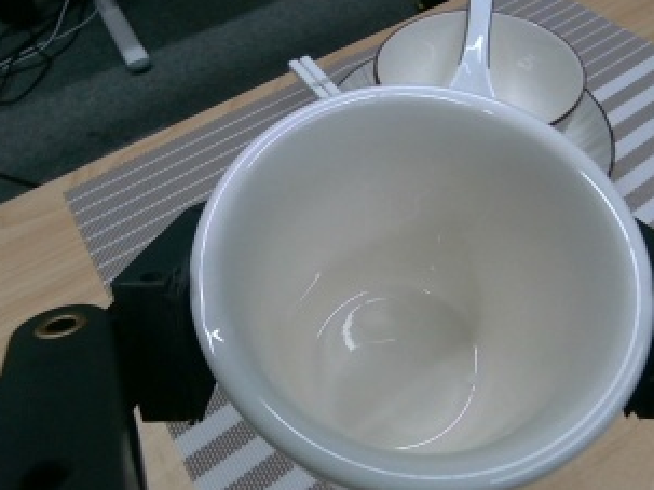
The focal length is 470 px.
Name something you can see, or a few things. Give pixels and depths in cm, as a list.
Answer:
- cup (424, 277): 11.3 cm

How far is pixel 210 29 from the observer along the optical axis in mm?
1638

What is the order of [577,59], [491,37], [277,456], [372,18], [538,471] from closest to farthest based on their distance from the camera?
1. [538,471]
2. [277,456]
3. [577,59]
4. [491,37]
5. [372,18]

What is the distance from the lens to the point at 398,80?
0.27m

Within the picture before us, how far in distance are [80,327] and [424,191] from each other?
69 mm

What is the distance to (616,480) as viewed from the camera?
19.9 cm

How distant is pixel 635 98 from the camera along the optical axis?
32.9 centimetres

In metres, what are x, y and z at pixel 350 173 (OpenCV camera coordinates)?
(0.005, -0.015, 0.099)

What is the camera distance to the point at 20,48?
5.541ft

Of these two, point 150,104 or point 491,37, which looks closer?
point 491,37

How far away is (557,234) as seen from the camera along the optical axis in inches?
3.45

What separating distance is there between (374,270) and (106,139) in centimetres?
145.9

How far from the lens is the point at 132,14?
5.715 feet

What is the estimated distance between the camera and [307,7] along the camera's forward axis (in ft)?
5.42

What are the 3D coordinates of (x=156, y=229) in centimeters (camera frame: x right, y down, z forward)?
(-10.8, -1.0, 31.2)

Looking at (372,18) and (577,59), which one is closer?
(577,59)

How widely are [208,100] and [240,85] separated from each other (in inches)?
4.27

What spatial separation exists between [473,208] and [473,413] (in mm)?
44
